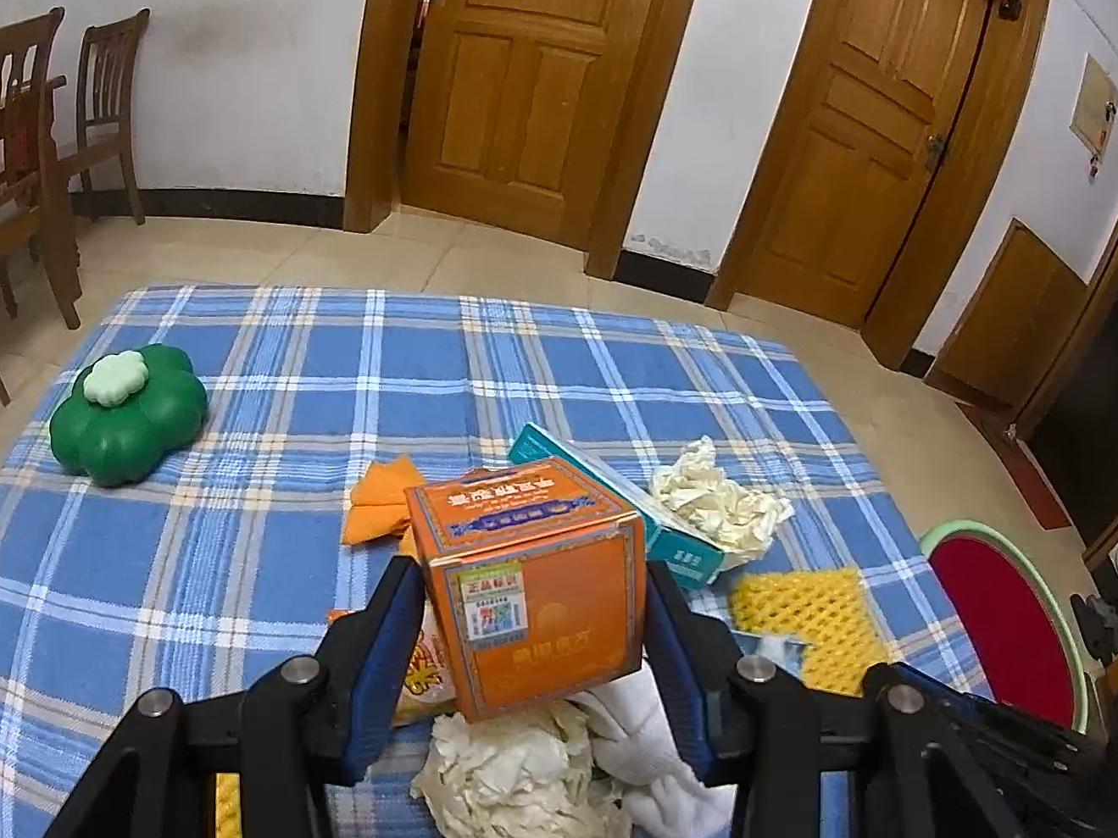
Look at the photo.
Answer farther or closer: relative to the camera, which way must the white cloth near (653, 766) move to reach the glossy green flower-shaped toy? farther
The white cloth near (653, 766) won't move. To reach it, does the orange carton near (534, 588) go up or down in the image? down
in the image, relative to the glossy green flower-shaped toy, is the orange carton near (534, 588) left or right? right
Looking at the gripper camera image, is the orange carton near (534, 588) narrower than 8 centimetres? yes
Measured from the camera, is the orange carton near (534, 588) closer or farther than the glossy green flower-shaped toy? closer
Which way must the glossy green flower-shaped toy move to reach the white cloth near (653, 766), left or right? right
